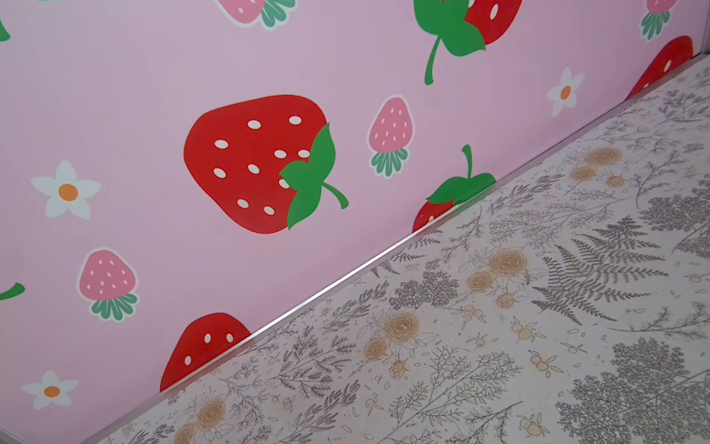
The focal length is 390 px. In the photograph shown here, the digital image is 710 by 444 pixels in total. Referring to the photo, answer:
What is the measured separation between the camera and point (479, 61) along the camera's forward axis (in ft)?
1.826

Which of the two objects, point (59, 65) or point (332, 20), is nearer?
point (59, 65)

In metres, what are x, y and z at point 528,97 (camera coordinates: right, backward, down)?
(0.243, -0.614, -0.165)

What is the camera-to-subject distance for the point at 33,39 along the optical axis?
0.332m

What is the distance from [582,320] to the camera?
1.370 ft

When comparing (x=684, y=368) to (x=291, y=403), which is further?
(x=291, y=403)

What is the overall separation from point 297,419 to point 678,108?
644 mm

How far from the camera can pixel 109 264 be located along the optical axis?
1.427ft

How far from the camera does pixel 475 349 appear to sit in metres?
0.425

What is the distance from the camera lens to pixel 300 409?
428 millimetres

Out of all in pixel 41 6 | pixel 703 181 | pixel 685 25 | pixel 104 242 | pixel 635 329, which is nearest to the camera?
pixel 41 6

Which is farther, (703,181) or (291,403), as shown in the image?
(703,181)

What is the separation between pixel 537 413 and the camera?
36.2 cm

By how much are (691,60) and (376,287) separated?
0.626 meters

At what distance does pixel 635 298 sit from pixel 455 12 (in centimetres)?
35.7

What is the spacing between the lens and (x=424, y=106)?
1.795 feet

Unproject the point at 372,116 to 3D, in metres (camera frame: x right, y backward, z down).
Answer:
(0.017, -0.518, -0.125)

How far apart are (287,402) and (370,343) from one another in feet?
0.391

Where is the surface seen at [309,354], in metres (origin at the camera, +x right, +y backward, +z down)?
(-0.061, -0.484, 0.160)

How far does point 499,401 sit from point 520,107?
0.405 m

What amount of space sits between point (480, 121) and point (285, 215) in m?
0.307

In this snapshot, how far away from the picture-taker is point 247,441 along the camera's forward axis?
16.38 inches

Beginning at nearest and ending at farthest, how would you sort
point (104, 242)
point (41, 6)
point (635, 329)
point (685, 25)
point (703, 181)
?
point (41, 6) < point (635, 329) < point (104, 242) < point (703, 181) < point (685, 25)
